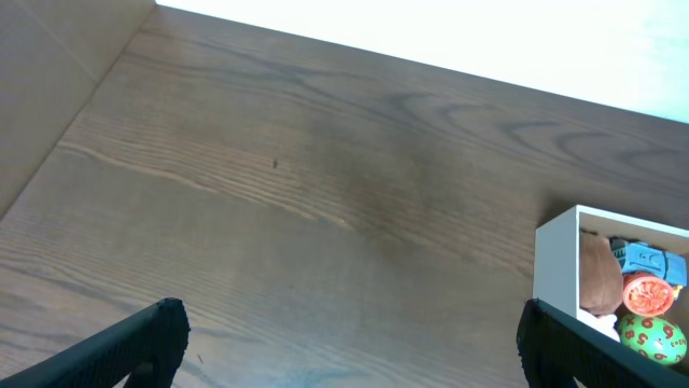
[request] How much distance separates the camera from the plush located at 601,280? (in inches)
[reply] About 16.3 in.
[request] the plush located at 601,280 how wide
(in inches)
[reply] About 2.0 in.
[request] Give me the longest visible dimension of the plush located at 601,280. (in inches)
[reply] About 3.7 in.
